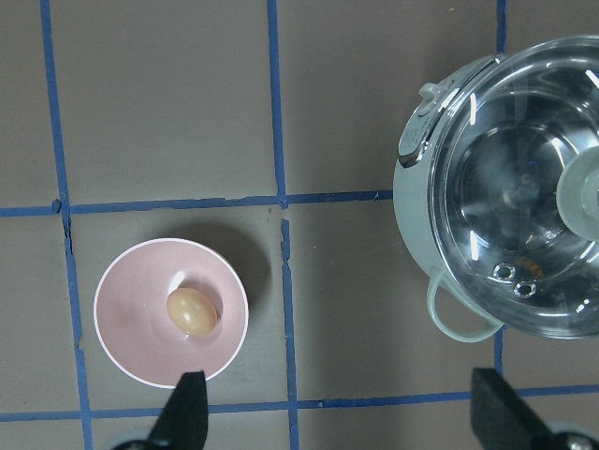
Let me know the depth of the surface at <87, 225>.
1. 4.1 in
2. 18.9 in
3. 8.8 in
2. 18.9 in
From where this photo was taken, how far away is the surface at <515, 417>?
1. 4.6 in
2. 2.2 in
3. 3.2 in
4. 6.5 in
1. 4.6 in
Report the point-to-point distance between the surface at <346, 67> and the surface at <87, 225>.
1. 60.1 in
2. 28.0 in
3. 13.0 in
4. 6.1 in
3. 13.0 in
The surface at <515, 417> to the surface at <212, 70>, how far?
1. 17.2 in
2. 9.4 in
1. 17.2 in
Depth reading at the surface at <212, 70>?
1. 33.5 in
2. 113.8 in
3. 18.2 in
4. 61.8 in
3. 18.2 in
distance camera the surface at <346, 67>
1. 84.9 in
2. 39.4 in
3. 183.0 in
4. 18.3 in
4. 18.3 in
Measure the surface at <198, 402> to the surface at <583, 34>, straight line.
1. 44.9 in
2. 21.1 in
2. 21.1 in
